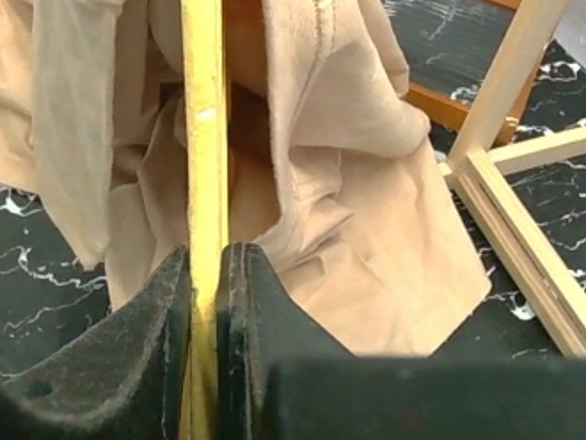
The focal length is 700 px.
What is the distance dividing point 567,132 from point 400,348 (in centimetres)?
24.0

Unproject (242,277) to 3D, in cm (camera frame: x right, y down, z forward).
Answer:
(-0.9, 1.0, 12.5)

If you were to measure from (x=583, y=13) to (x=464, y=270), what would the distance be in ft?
1.047

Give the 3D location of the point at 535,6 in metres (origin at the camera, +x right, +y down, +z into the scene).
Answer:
(0.136, -0.121, 0.393)

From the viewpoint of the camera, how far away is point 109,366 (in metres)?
0.084

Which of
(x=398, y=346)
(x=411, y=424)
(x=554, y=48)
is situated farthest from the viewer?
(x=554, y=48)

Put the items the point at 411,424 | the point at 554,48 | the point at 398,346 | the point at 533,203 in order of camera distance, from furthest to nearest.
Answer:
1. the point at 554,48
2. the point at 533,203
3. the point at 398,346
4. the point at 411,424

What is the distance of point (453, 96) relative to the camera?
1.944 feet

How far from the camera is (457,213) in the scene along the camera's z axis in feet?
1.605

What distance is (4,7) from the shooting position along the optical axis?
49.3 cm

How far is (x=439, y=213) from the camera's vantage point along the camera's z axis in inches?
18.83

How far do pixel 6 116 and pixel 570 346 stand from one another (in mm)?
410

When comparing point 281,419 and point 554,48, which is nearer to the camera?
point 281,419

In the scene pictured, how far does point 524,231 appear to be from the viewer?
470 mm

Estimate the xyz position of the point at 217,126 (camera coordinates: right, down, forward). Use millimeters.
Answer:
(-14, -17, 124)

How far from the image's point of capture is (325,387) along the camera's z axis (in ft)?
0.118

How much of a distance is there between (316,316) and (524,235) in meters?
0.153

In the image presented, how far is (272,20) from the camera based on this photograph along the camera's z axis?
16.0 centimetres

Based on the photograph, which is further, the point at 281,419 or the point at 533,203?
the point at 533,203

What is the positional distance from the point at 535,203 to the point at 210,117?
1.511 ft

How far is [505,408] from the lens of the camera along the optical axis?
33 mm

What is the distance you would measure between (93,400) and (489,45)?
624mm
